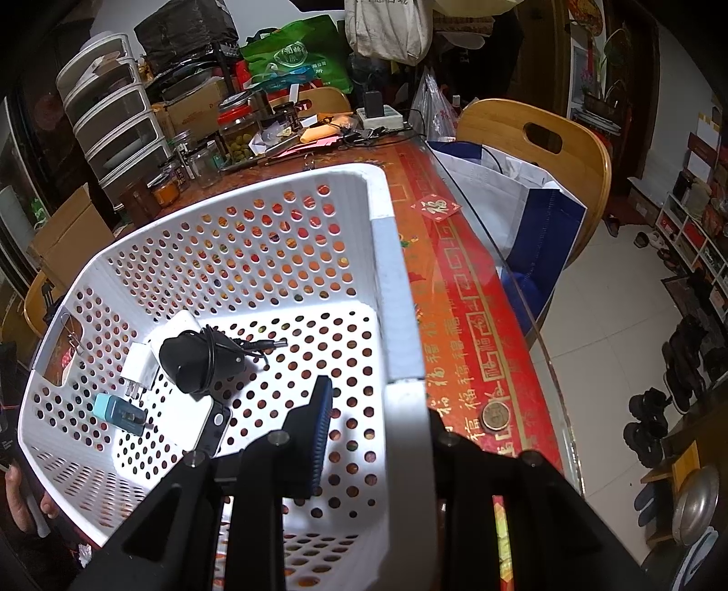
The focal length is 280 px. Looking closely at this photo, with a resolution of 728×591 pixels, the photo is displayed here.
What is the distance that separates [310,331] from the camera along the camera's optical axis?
227 millimetres

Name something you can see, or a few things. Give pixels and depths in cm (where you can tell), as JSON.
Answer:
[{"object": "white phone-like slab", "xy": [196, 428], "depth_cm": 16.2}, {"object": "black power adapter", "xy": [199, 363], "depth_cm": 16.5}, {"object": "small teal charger", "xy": [116, 409]}, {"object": "white plug", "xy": [140, 363], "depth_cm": 21.1}]

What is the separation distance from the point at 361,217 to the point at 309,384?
0.122m

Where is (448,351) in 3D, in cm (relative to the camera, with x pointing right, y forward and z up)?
(6.9, 21.3, -3.0)

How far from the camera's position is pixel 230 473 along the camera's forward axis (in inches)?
2.74

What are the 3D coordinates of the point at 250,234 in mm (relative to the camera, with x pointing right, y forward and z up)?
(-81, 192, 58)

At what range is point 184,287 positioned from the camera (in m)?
0.227

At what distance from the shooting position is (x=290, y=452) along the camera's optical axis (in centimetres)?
8.0

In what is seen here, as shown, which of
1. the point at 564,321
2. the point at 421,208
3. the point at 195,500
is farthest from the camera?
the point at 564,321

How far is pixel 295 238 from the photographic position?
7.72 inches

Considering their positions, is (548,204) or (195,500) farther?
(548,204)

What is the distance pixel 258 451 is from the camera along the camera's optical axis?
74 millimetres

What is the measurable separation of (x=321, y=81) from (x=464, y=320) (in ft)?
3.495

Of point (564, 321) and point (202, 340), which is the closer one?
point (202, 340)

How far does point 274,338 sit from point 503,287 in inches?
8.34

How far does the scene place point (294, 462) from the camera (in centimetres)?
7.6

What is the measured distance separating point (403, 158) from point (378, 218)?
413 mm

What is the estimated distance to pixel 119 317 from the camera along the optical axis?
0.222m
